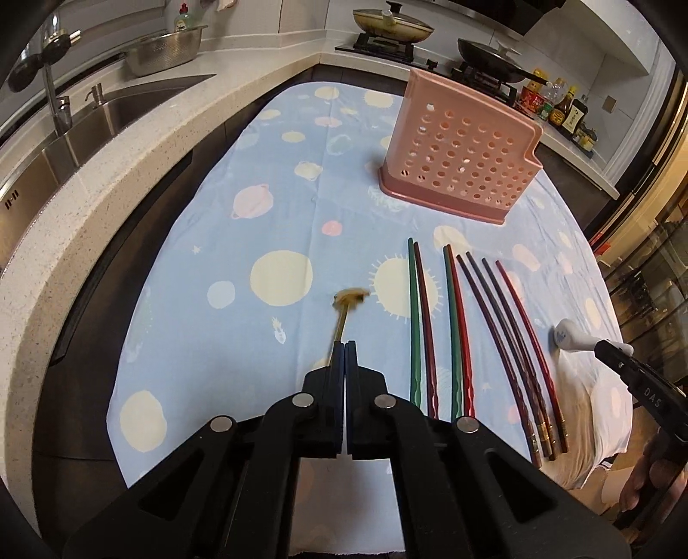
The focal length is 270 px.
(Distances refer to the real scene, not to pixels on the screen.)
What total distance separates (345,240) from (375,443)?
20.1cm

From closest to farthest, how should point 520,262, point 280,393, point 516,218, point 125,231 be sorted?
point 280,393 → point 125,231 → point 520,262 → point 516,218

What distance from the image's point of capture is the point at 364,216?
267 mm

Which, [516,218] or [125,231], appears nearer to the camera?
[125,231]

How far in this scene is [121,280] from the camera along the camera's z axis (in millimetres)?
199

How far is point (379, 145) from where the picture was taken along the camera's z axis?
0.357 meters

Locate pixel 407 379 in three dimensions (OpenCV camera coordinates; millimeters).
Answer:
(47, 75, 185)

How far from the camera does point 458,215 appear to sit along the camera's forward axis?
30.3 centimetres

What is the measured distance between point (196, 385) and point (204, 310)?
0.059 m

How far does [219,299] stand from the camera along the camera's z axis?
7.54 inches

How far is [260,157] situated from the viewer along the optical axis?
294mm

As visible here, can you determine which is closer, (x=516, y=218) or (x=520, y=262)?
(x=520, y=262)

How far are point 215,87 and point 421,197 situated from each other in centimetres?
36.5

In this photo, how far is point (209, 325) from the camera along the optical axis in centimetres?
17.9

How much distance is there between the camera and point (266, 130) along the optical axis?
336 mm

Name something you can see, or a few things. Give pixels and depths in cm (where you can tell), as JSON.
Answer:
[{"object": "spoon", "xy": [569, 333]}, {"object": "small gold fork", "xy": [349, 301], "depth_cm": 21.2}]

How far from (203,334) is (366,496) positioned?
0.540ft

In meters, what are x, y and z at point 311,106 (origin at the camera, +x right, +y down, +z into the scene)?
(-0.060, -0.314, 0.407)
